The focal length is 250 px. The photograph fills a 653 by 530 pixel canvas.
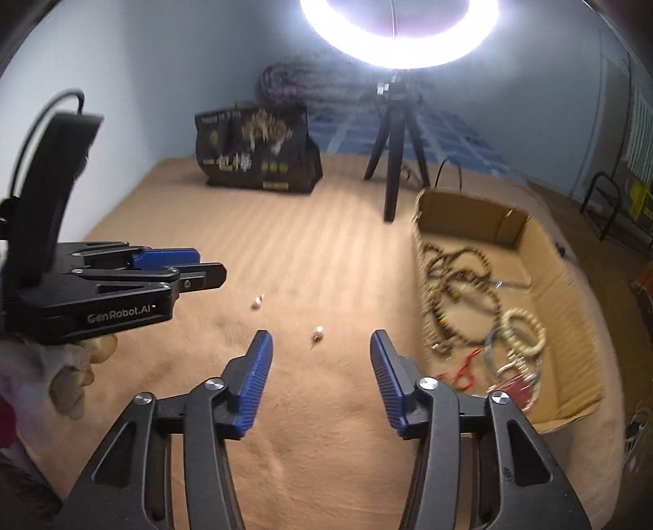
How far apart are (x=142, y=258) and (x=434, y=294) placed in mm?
257

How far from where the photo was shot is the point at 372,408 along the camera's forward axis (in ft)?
0.555

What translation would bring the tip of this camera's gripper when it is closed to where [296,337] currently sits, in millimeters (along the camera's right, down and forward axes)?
(-23, 22, 88)

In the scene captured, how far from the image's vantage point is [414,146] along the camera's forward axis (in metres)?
0.329

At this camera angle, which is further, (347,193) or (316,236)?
(347,193)

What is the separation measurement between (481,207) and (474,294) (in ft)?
0.379

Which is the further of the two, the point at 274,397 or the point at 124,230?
the point at 124,230

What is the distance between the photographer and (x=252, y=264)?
0.931ft

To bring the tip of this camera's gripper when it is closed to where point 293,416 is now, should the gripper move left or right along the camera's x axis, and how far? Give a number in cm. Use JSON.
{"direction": "left", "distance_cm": 2.2}

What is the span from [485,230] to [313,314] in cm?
24.7

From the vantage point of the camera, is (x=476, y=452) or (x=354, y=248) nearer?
(x=476, y=452)

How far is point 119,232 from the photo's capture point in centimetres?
35.7

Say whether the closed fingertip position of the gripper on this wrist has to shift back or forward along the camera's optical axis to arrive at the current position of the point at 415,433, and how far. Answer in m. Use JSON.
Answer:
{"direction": "back", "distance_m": 0.067}

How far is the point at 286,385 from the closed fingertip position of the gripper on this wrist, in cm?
8.4

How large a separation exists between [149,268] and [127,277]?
58 mm

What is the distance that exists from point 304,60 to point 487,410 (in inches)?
46.66

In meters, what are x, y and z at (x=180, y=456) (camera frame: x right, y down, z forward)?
(-0.114, 0.149, 0.137)

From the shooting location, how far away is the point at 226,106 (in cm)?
76.3

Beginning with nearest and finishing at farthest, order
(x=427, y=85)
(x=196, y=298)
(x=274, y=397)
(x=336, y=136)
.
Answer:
(x=274, y=397) < (x=196, y=298) < (x=336, y=136) < (x=427, y=85)

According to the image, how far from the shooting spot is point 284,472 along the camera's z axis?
0.136 metres

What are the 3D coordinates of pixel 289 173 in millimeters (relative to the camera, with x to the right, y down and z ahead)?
(-50, -154, 372)

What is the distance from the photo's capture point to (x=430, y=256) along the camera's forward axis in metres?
0.270

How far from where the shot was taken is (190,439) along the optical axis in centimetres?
4.8

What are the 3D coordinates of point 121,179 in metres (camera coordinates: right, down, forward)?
(-0.496, -0.228, 0.444)

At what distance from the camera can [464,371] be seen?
0.569 ft

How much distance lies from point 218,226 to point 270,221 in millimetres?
80

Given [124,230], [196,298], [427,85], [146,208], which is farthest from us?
[427,85]
